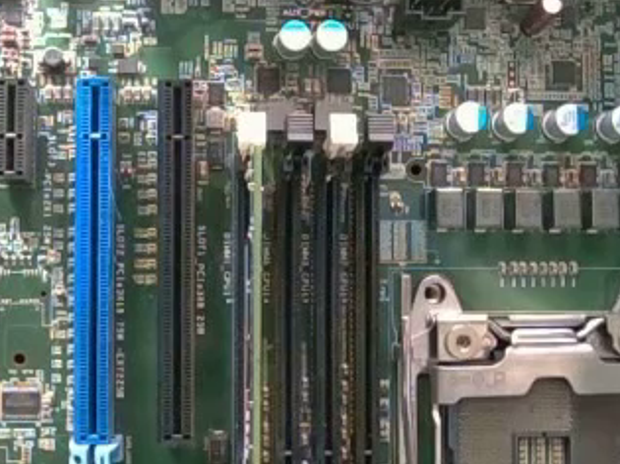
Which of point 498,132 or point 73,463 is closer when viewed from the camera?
point 73,463

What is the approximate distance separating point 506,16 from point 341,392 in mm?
111

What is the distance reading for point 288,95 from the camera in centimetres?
20.8

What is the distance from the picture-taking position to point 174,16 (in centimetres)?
20.4

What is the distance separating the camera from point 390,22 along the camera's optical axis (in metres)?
0.214

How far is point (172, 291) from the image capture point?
0.637 ft

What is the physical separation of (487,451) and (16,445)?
0.122 metres

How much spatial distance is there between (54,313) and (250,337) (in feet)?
0.168

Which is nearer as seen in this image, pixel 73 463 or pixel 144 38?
pixel 73 463

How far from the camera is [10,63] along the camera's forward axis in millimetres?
196

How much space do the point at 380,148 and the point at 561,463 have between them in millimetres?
96

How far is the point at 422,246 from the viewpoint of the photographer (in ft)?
0.691

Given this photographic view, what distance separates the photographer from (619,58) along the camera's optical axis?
0.735ft

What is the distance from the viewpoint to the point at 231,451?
0.198 m

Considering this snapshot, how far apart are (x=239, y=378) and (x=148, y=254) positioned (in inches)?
1.57

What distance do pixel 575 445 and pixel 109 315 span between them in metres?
0.127

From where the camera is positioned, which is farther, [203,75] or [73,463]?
[203,75]

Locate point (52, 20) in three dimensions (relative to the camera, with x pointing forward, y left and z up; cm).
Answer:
(19.9, 6.8, 5.6)

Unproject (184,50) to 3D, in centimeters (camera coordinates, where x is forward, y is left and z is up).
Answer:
(20.4, 3.4, 4.8)

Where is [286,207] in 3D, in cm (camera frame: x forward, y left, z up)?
(20.2, 0.7, 0.6)

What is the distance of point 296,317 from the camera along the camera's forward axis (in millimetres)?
201
